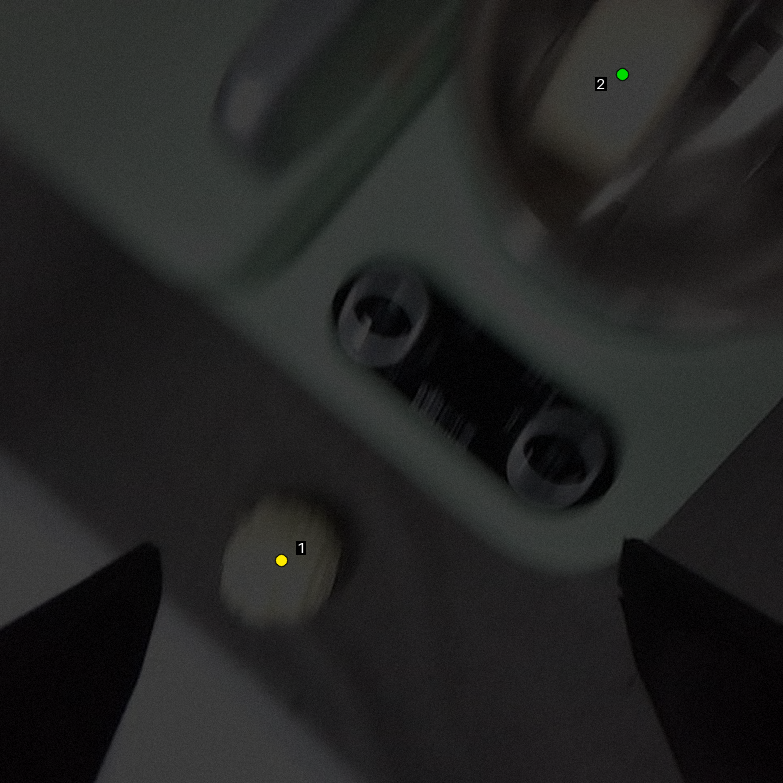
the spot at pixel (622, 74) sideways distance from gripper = 7.1 centimetres right
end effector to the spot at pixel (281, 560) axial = 18.3 centimetres
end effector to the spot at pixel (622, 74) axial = 14.3 centimetres
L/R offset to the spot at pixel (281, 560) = 5.0 centimetres left
